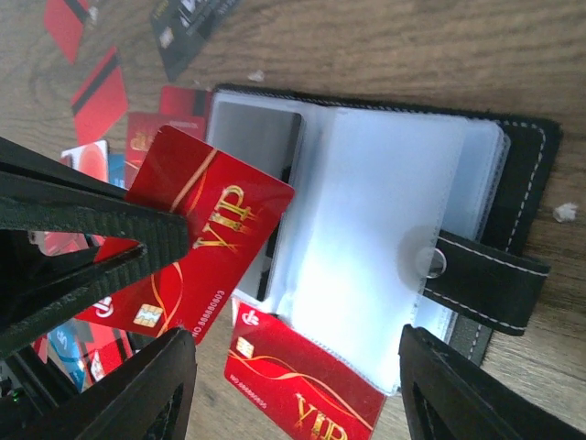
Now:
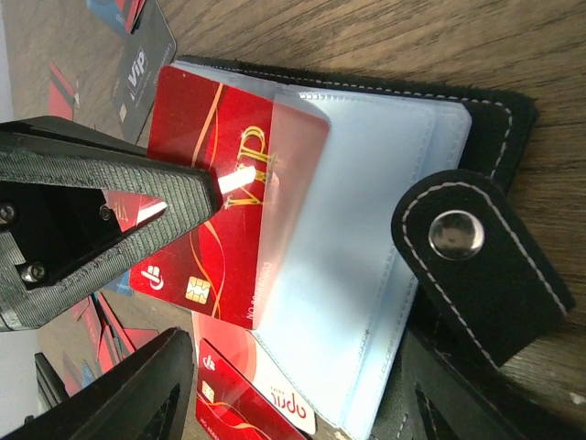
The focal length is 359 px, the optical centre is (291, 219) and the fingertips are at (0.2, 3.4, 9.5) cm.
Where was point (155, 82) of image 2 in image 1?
[220, 15]
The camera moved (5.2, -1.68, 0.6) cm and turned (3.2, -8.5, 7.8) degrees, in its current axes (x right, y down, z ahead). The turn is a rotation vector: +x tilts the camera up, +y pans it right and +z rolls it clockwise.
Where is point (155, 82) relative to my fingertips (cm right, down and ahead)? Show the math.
Match in image 1: (220, 15)
Lens distortion: small
With the camera's turn undone = (220, 15) rotated by (-3.2, 8.5, -7.8) degrees = (251, 52)
Shift in x = 251 - 155 = 96 px
Pixels from centre = 251 - 291 = -40 px
Depth = (focal length · move right - pixels from centre · move ahead) / shift = (359 · 5.2 - (-40) · 0.6) / 96 = (1866.8 - (-24)) / 96 = 1890.8 / 96 = 19.7 cm
Right of the camera = (x - centre x) · depth / focal length = (155 - 291) · 19.7 / 359 = -7.5 cm
Down from the camera = (y - centre y) · depth / focal length = (82 - 219) · 19.7 / 359 = -7.5 cm
From the fingertips = (right, down, depth) - fingertips = (-7.5, -7.5, 19.7) - (0.2, 3.4, 9.5) = (-7.7, -10.9, 10.2) cm
Between the fingers? no
